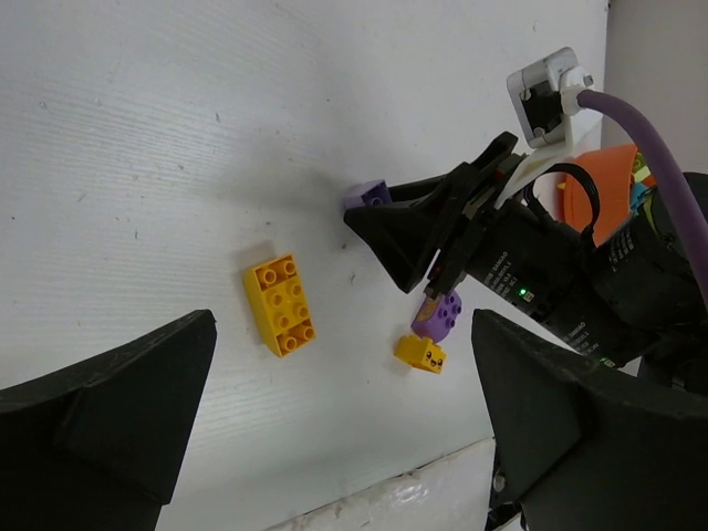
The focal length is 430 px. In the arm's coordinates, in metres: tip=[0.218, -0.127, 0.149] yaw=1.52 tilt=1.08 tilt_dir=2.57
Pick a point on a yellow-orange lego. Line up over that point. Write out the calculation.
Yellow-orange lego: at (273, 287)
Going straight down, the gripper lands at: (181, 296)
Error right in the image ≈ 0.052 m
Error up in the image ≈ 0.005 m
Image right, in the arm's axes = (cos(yaw), sin(yaw)) = (cos(1.52), sin(1.52)) = (0.051, 0.999)
Image up, in the arm's axes = (-sin(yaw), cos(yaw)) = (-0.999, 0.051)
Move = error right × image right + error up × image up = 0.052 × (0.051, 0.999) + 0.005 × (-0.999, 0.051) = (-0.002, 0.052) m
Goal = tip + move = (0.218, -0.127) + (-0.002, 0.052) = (0.216, -0.075) m
Distance to move = √((-0.002)² + 0.052²) = 0.052 m
Lined up to begin with (within 0.02 m)? 0.052 ≥ 0.02, so no
